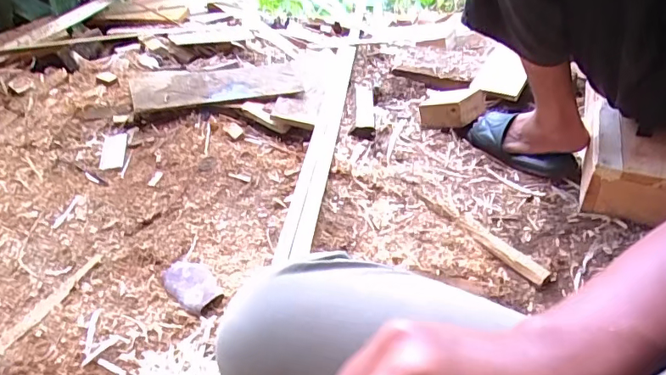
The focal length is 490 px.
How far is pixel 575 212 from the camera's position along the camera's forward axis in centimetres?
88.4

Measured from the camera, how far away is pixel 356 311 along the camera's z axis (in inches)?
14.45

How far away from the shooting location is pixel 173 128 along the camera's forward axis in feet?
3.350

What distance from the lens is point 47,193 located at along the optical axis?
900 mm

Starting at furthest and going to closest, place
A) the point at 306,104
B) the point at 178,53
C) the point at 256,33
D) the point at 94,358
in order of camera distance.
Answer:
the point at 256,33 > the point at 178,53 > the point at 306,104 > the point at 94,358

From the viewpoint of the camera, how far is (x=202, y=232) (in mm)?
841

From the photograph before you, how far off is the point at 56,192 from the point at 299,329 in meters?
0.740

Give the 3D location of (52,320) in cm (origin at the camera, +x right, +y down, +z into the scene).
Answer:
(-42.3, 20.0, 72.9)

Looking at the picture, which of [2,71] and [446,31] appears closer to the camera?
[2,71]

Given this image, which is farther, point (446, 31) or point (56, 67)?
point (446, 31)

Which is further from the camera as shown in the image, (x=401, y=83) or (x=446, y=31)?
(x=446, y=31)

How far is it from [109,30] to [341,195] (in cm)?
84.9

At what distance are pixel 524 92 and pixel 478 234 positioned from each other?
0.385m

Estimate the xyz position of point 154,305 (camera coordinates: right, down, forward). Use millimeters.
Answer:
(-275, 181, 746)

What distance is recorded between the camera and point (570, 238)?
854mm

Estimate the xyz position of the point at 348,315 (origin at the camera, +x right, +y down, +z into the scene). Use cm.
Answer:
(1.1, 9.6, 36.4)

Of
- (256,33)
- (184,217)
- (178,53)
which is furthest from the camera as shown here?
(256,33)

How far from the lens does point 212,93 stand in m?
1.070

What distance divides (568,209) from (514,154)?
0.158 meters

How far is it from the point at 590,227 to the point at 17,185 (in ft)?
3.443

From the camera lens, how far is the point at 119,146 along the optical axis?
993mm

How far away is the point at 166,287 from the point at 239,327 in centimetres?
43.8

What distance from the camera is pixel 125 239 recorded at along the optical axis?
0.838 meters
